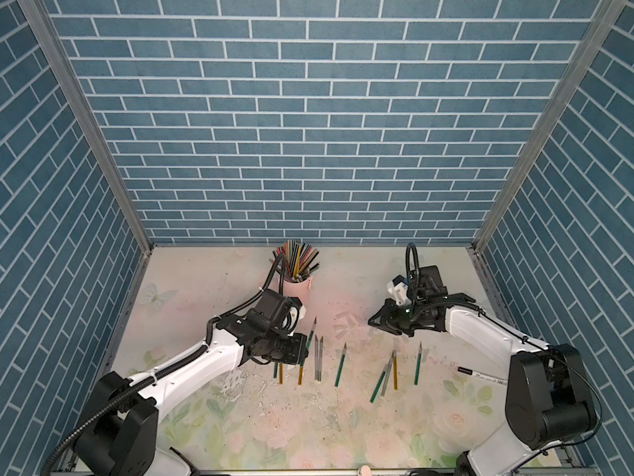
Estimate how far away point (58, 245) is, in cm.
81.4
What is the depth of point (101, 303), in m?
1.001
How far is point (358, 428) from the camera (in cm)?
84.7
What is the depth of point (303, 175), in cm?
105.2
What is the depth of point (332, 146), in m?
0.983
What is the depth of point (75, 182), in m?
0.878
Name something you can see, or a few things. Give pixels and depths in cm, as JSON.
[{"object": "green knife left row", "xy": [339, 377], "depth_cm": 92.5}, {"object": "silver carving knife", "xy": [385, 377], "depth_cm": 92.5}, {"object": "yellow carving knife", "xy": [393, 355], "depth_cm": 96.7}, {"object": "dark green carving knife", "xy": [381, 377], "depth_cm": 92.5}]
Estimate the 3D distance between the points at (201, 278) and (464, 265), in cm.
89.8
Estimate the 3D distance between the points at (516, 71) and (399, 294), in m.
0.603
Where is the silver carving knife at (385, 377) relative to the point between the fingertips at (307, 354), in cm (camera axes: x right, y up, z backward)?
20.9, -8.0, -8.8
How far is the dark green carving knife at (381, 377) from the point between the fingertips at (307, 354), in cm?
23.2
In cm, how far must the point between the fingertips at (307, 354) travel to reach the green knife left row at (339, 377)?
14.9
